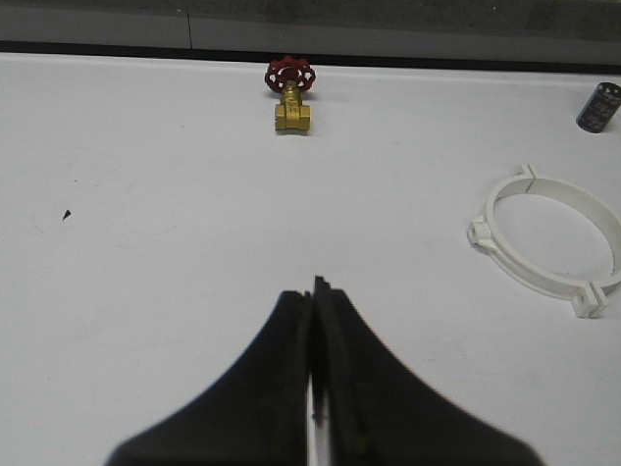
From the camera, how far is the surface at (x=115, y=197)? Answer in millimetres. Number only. 407
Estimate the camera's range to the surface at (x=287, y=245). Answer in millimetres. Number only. 393
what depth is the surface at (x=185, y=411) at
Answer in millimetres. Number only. 69
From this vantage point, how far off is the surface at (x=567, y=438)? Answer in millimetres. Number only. 318
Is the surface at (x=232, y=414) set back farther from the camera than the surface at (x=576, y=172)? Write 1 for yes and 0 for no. 0
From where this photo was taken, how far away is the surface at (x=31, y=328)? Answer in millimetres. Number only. 331
